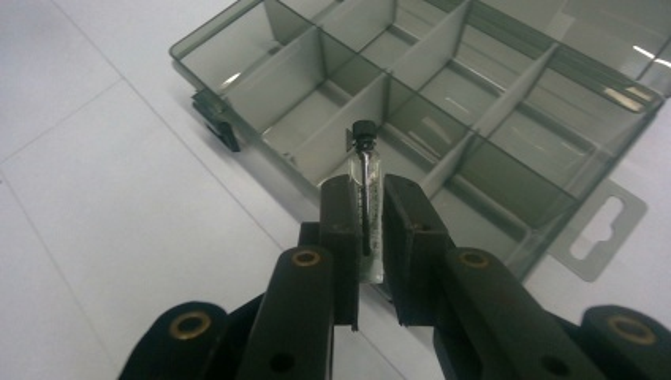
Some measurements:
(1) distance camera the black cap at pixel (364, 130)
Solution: I'd estimate 0.098 metres.
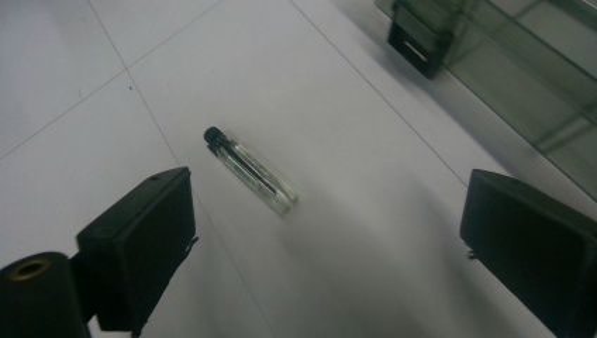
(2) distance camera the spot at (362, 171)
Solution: I'd estimate 0.126 metres.
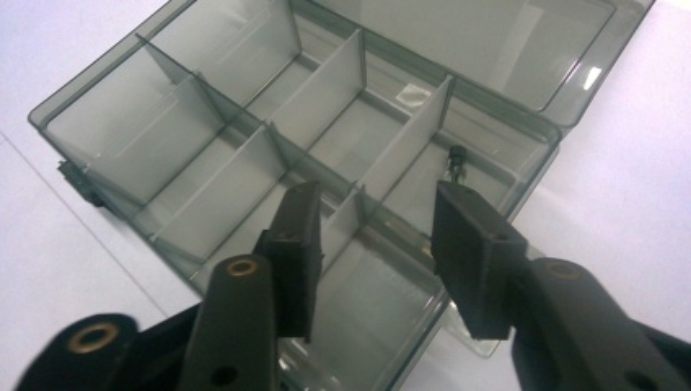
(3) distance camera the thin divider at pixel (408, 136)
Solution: I'd estimate 0.147 metres.
